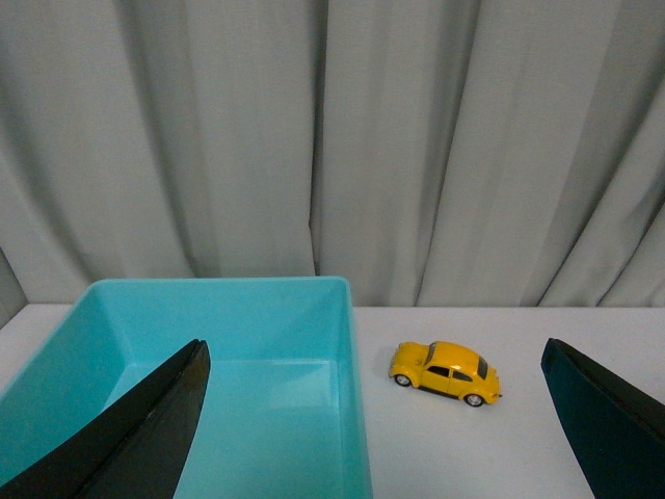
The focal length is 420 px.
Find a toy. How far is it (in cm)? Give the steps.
Location: (444, 368)
Opposite edges: (394, 355), (499, 385)
Apparent size = sqrt((499 - 394)^2 + (385 - 355)^2) = 109 px
Actual size: about 10.1 cm
Depth = focal length * actual size / apparent size = 420 * 10.1 / 109 = 38.9 cm
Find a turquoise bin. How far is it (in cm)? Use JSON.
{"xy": [281, 434], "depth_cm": 36.7}
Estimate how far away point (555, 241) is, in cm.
47.2
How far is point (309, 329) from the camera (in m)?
0.42
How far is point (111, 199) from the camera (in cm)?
42.4
